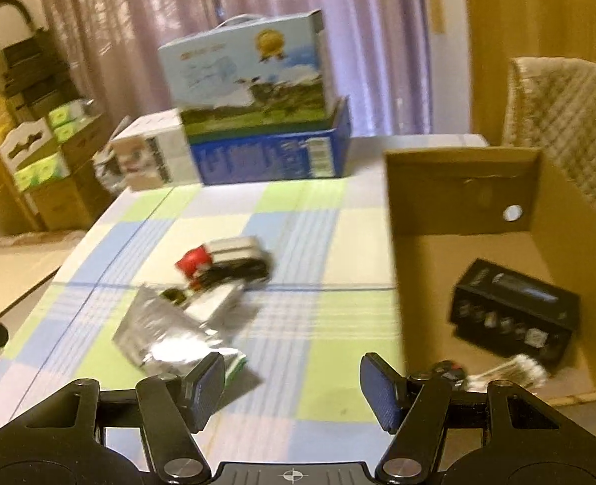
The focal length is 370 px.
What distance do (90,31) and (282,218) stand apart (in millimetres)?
1738

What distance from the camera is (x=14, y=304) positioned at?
2.634ft

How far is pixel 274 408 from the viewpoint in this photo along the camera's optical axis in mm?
320

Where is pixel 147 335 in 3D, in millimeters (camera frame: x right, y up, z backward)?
(-157, -95, -358)

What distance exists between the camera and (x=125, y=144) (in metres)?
0.684

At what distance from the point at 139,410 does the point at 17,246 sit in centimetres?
169.1

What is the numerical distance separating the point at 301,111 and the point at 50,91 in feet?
5.774

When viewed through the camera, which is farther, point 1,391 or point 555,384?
point 1,391

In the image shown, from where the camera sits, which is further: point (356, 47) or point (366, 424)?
point (356, 47)

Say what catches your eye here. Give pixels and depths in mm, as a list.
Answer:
- white box (149, 153): 689 mm
- black-and-white pack (239, 260): 454 mm
- blue printed carton (264, 125): 609 mm
- padded chair (588, 135): 573 mm
- crumpled silver foil pouch (166, 342): 348 mm
- black box (513, 315): 289 mm

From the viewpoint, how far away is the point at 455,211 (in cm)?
44.7

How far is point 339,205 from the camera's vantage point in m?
0.573

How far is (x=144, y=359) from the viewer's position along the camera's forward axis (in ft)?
1.128

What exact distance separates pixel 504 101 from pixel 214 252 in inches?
25.09

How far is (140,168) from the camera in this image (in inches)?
28.04

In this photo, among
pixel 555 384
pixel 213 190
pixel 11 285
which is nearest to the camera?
pixel 555 384

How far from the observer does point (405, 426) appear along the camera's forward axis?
67 millimetres

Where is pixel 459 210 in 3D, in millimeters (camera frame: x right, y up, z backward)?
(205, 44, -444)
